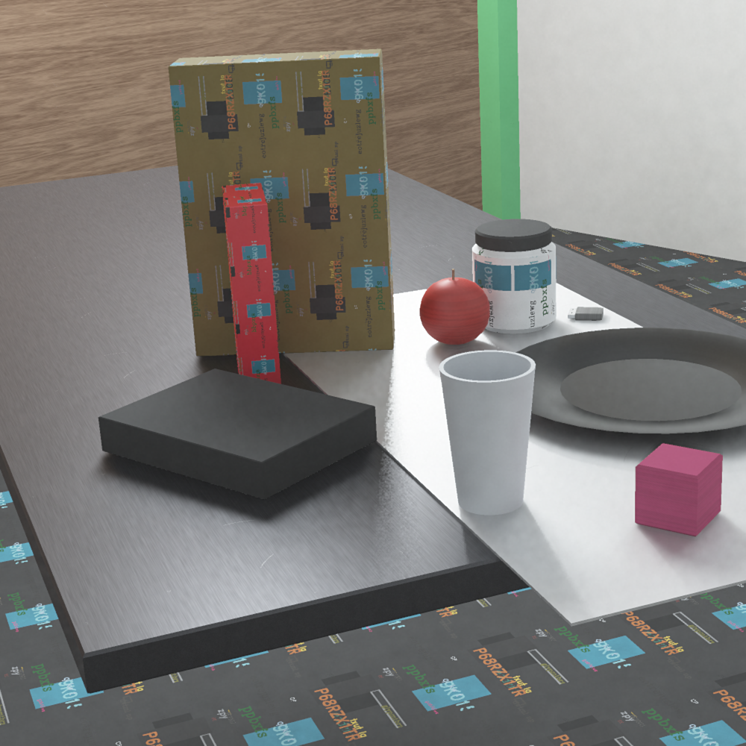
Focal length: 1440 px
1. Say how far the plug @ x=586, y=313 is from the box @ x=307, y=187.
1.0 ft.
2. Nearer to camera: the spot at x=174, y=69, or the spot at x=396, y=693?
The spot at x=174, y=69.
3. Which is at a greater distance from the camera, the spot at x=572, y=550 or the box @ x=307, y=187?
The box @ x=307, y=187.
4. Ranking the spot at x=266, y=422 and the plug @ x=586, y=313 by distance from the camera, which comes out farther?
The plug @ x=586, y=313.
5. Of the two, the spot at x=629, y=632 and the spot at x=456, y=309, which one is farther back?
The spot at x=629, y=632.
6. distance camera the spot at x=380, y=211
4.3 ft.
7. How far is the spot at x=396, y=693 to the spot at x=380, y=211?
4.1 ft.
